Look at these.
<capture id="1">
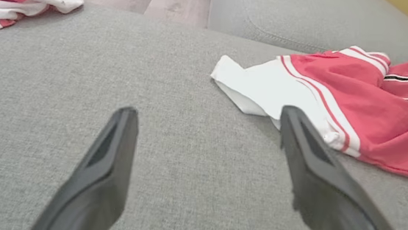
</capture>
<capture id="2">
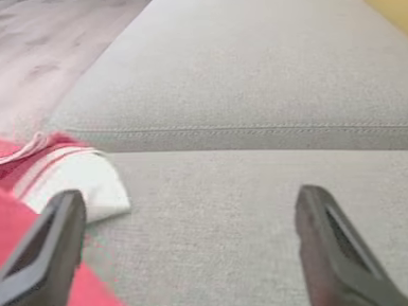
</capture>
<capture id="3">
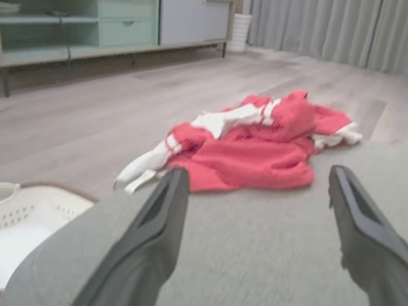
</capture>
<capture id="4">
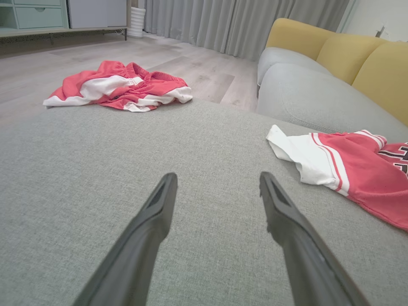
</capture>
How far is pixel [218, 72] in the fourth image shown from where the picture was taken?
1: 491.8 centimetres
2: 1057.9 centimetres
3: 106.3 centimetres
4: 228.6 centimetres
4: 228.6 centimetres
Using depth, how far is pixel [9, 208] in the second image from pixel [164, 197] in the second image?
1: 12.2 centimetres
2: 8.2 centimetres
1: 12.2 centimetres
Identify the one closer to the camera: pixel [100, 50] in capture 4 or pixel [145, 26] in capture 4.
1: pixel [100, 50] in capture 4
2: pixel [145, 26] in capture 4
1: pixel [100, 50] in capture 4
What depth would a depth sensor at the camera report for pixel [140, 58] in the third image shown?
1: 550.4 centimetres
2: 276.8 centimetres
2: 276.8 centimetres
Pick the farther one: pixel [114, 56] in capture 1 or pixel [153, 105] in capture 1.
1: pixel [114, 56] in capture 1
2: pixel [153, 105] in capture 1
1: pixel [114, 56] in capture 1
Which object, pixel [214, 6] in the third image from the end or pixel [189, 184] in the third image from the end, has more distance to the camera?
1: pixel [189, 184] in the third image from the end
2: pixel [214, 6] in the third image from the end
2: pixel [214, 6] in the third image from the end
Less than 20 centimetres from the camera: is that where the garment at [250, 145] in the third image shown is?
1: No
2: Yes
1: No
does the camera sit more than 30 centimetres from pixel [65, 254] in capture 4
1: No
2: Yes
1: No
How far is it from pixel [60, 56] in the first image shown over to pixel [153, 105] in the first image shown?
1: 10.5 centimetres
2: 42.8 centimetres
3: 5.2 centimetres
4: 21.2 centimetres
1: 10.5 centimetres
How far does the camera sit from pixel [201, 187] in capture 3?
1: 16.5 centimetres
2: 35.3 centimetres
2: 35.3 centimetres
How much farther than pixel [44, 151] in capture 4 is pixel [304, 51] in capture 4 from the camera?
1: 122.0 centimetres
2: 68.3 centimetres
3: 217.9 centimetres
3: 217.9 centimetres
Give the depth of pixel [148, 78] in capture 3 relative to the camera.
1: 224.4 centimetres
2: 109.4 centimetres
1: 224.4 centimetres
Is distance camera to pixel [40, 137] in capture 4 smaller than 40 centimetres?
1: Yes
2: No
1: Yes
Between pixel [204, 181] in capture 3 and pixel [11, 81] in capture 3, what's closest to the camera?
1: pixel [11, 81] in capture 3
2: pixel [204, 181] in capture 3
2: pixel [204, 181] in capture 3
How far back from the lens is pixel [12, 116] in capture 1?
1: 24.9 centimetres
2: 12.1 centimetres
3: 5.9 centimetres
1: 24.9 centimetres
